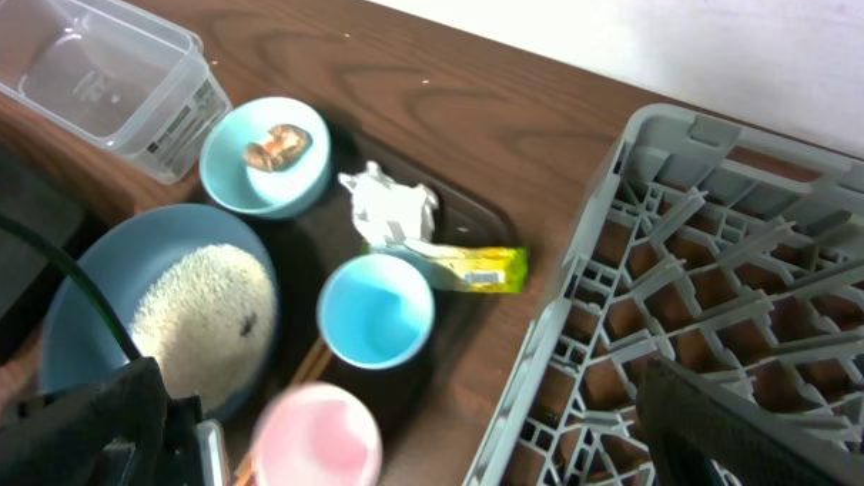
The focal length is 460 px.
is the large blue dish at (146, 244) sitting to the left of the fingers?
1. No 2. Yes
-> 2
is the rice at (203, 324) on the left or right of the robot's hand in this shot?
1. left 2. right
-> 1
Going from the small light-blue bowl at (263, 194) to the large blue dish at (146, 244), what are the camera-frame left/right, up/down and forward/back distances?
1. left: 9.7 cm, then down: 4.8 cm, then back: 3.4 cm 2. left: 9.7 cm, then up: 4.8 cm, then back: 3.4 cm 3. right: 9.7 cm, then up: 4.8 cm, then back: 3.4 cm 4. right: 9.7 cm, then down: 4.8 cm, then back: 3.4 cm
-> 1
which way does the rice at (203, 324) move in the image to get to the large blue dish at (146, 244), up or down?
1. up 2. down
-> 1
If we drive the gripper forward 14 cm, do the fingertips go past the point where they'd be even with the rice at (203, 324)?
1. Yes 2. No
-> 2
